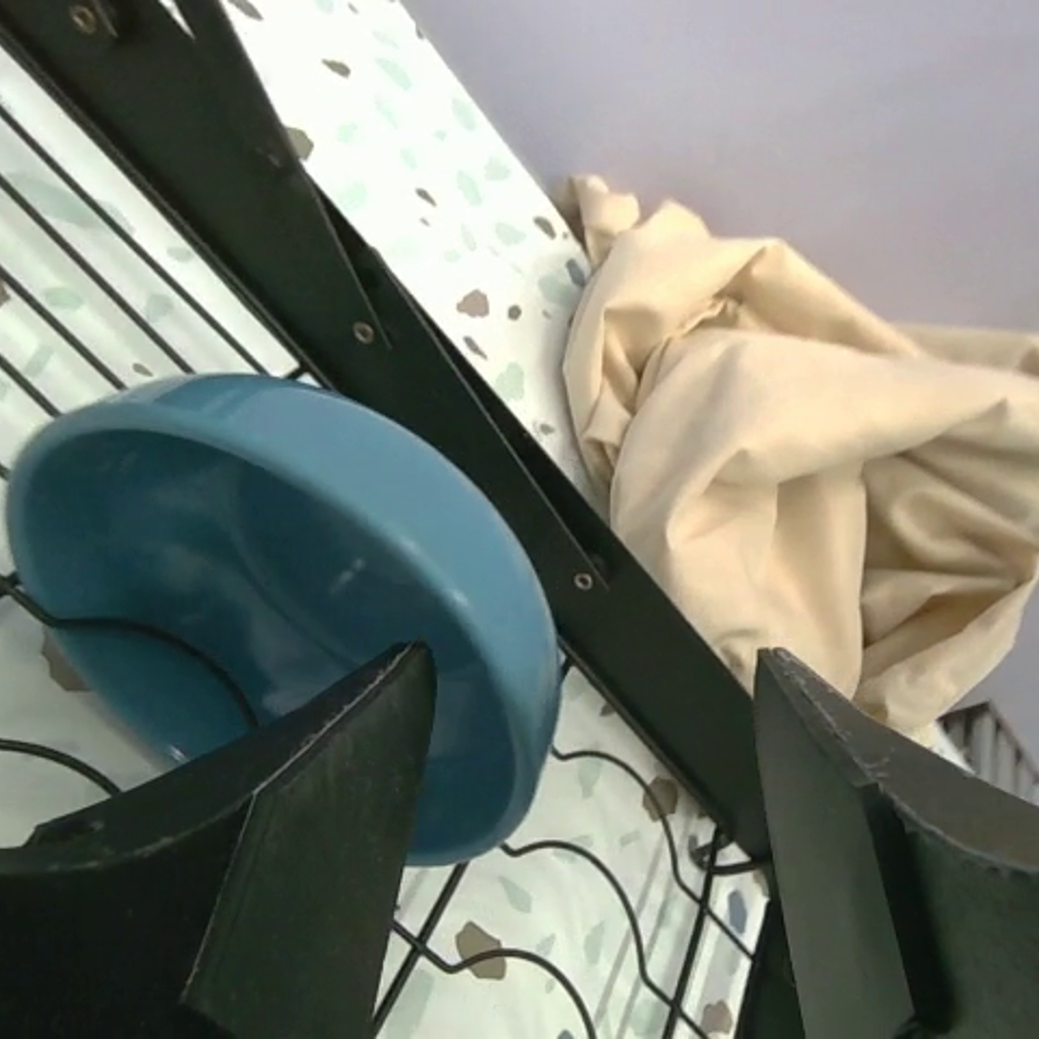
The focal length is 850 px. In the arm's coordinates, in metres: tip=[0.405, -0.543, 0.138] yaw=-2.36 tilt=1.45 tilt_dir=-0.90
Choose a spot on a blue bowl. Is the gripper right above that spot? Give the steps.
Blue bowl: pixel (260, 587)
Spot straight below the gripper: (549, 684)
Gap right in the picture ~ -0.033 m
Gap up in the picture ~ 0.035 m
Picture right, in the arm's axes = (cos(yaw), sin(yaw)) = (cos(-2.36), sin(-2.36)) = (-0.710, -0.704)
Picture up, in the arm's axes = (-sin(yaw), cos(yaw)) = (0.704, -0.710)
Move = gap right * picture right + gap up * picture up = -0.033 * (-0.710, -0.704) + 0.035 * (0.704, -0.710) = (0.048, -0.002) m
Goal = tip + move = (0.405, -0.543) + (0.048, -0.002) = (0.453, -0.545) m
Length of the move = sqrt(0.048**2 + (-0.002)**2) = 0.048 m
Lined up (within 0.02 m)? 0.048 >= 0.02, so no
